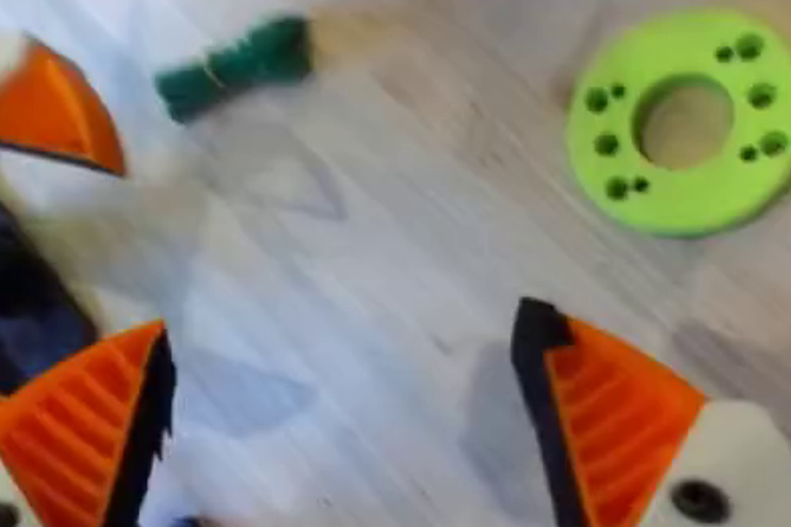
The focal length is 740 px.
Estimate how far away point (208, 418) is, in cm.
45.9
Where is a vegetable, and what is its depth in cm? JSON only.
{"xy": [237, 65], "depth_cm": 41.3}
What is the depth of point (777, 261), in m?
0.308
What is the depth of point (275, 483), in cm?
43.4
